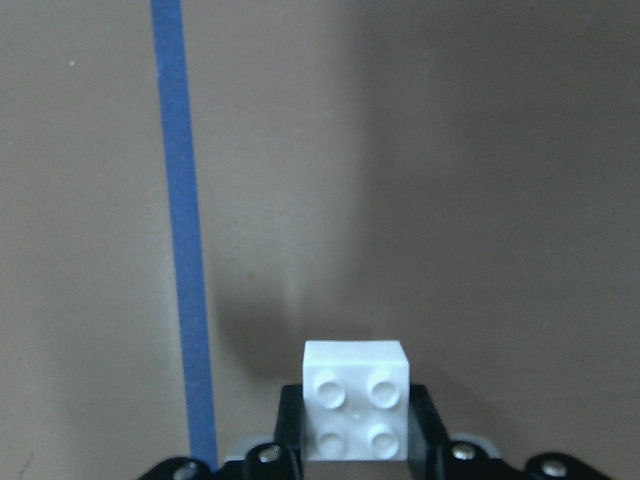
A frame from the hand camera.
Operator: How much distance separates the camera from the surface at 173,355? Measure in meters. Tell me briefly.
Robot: The depth of the surface at 173,355 is 0.177 meters.
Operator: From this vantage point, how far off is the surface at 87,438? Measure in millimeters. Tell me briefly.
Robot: Relative to the camera, the surface at 87,438 sits at a depth of 182 millimeters.
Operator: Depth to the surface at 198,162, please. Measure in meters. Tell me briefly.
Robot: The surface at 198,162 sits 0.168 meters from the camera.
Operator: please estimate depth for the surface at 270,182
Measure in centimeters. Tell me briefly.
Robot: The camera sees the surface at 270,182 at a depth of 16.8 centimeters.
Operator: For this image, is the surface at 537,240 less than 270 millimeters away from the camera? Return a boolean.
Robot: True
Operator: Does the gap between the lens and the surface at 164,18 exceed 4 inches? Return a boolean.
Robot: True
